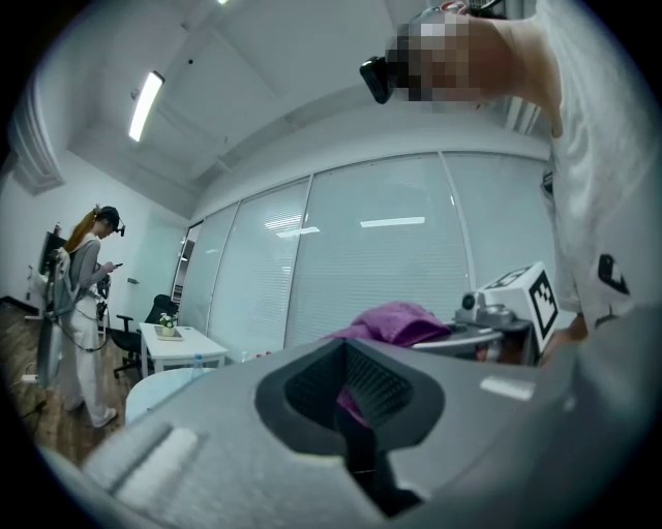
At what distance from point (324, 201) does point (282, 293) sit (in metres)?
0.806

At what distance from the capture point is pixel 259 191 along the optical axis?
168.0 centimetres

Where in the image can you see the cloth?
[398, 320]

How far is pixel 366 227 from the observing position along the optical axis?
102.7cm

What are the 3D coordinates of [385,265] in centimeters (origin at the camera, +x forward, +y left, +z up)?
(90.8, -28.5, -1.7)

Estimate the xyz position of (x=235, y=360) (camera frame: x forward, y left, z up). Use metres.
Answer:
(1.123, 0.923, -0.887)

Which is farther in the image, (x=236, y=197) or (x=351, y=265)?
(x=236, y=197)

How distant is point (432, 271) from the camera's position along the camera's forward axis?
794mm

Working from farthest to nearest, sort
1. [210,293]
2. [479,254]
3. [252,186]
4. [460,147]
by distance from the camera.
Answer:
[252,186] → [210,293] → [460,147] → [479,254]

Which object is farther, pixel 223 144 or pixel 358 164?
pixel 223 144

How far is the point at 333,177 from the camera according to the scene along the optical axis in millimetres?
1296

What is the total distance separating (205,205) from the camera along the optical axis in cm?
246.9

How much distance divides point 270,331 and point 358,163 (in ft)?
5.114

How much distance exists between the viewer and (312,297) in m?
1.022

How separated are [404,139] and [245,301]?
6.696ft

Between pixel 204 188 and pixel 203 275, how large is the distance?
2.674 metres

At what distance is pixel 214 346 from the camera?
3.532 feet

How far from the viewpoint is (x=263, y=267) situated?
50.61 inches
